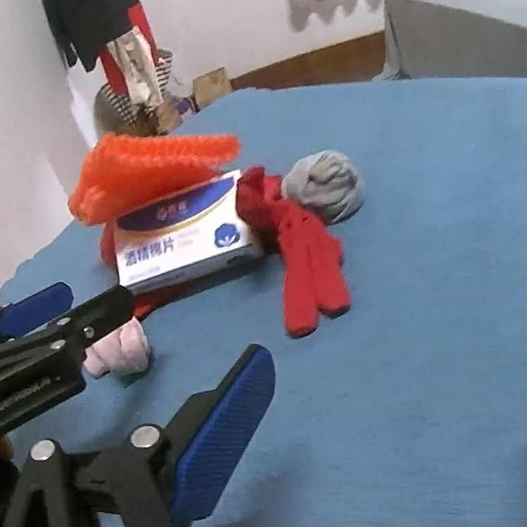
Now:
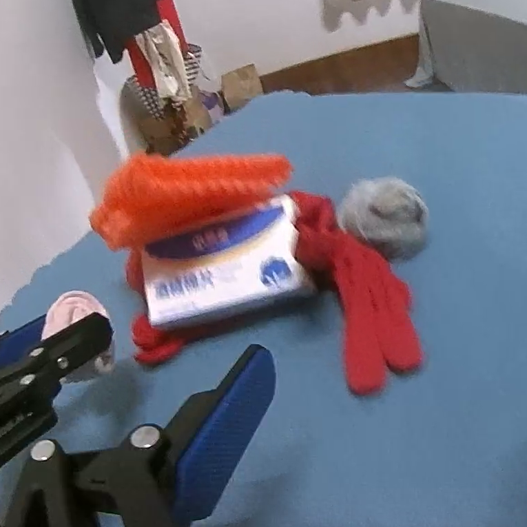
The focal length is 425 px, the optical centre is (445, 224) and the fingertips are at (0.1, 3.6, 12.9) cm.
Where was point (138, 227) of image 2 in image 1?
[110, 201]
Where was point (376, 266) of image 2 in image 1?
[314, 227]
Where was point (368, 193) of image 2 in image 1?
[307, 164]
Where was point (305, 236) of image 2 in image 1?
[253, 204]
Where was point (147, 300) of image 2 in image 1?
[118, 267]
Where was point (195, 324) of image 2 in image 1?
[159, 287]
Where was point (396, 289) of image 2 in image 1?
[330, 246]
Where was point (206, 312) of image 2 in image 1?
[168, 274]
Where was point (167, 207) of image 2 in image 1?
[134, 181]
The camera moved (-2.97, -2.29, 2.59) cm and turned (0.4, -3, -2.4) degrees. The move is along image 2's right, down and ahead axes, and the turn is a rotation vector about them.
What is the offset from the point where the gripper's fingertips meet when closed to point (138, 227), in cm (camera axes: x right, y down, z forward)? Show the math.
In image 1: (110, 201)
Lens distortion: too large to triangulate
Depth by eye ~ 17.9 cm
Right of the camera ~ -16.0 cm
Down from the camera ~ 0.1 cm
Offset = (right, down, depth) - fingertips = (-16.0, 0.1, 17.9) - (0.1, 3.6, 12.9) = (-16.1, -3.5, 5.0) cm
Is that point where the fingertips would close? no
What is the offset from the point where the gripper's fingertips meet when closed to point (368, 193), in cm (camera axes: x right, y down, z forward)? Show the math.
In image 1: (307, 164)
Lens distortion: too large to triangulate
Depth by eye ~ 24.5 cm
Right of the camera = (x - centre x) * depth / focal length = (368 - 445) * 24.5 / 425 = -4.4 cm
Down from the camera = (y - centre y) * depth / focal length = (193 - 224) * 24.5 / 425 = -1.8 cm
Offset = (right, down, depth) - fingertips = (-4.4, -1.8, 24.5) - (0.1, 3.6, 12.9) = (-4.5, -5.4, 11.6) cm
Is that point where the fingertips would close? no
